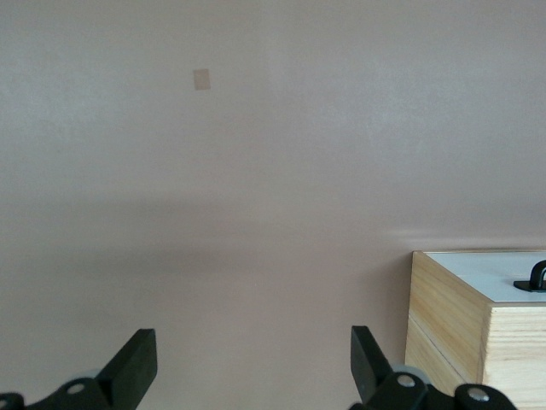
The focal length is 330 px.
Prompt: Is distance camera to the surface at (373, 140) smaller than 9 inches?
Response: no

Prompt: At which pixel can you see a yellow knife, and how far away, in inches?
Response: No yellow knife in view, so I can't say.

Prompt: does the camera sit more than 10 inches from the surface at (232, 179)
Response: yes

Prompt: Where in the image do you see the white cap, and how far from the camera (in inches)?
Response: I can't answer that: there isn't a white cap in the photo.

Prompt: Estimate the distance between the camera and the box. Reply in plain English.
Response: From the lens, the box is about 16.0 inches away.

